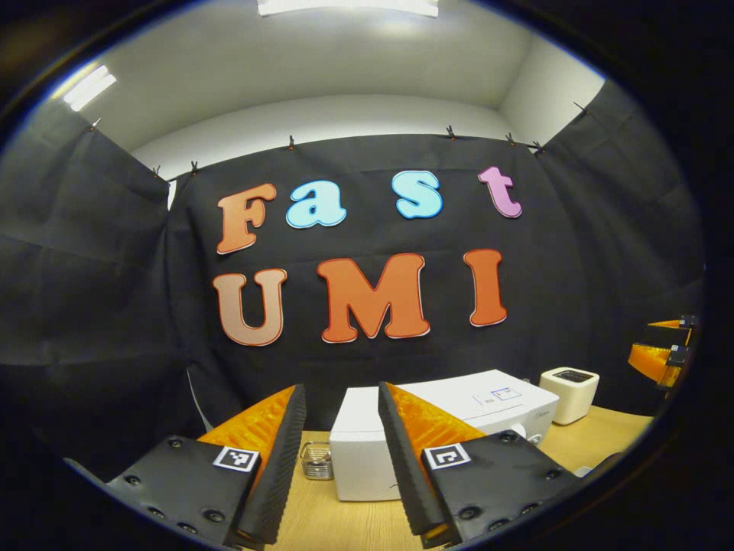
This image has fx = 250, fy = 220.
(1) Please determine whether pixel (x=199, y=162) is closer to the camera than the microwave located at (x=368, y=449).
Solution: No
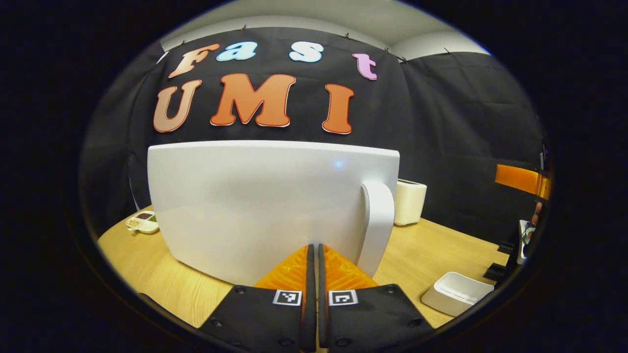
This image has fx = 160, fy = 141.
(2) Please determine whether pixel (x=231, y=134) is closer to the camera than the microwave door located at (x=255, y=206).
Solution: No
